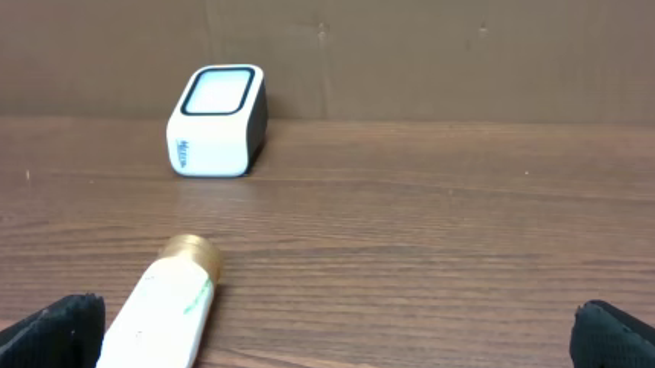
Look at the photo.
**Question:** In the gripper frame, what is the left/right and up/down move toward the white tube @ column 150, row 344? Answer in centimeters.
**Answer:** left: 11.1, down: 15.8

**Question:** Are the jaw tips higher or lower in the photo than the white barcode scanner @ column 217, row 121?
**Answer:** lower

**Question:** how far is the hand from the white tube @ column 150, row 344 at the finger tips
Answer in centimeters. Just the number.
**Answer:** 23.9

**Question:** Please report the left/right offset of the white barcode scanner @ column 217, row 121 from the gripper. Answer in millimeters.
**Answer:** left: 130

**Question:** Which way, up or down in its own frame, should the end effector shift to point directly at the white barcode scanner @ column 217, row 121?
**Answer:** down

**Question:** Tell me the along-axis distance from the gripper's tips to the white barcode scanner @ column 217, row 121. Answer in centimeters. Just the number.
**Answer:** 41.2

